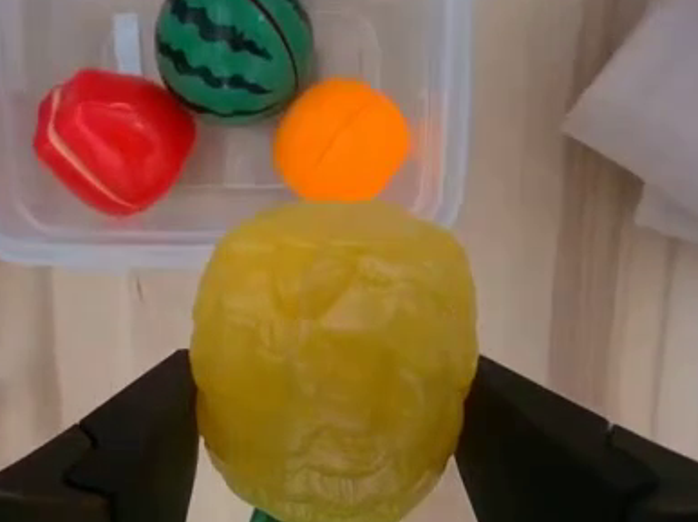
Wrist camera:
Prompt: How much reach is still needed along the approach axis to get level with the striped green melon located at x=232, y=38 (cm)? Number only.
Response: 11.7

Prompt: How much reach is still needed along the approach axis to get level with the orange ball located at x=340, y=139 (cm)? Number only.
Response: 11.8

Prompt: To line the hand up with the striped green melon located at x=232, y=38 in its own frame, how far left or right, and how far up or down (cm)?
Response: left: 2.6; up: 6.1

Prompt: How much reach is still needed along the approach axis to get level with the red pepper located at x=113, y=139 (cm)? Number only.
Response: 12.7

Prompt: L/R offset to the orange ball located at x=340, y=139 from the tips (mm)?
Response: right: 12

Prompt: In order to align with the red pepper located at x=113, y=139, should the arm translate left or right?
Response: left

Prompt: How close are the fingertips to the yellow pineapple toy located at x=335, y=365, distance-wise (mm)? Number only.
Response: 27

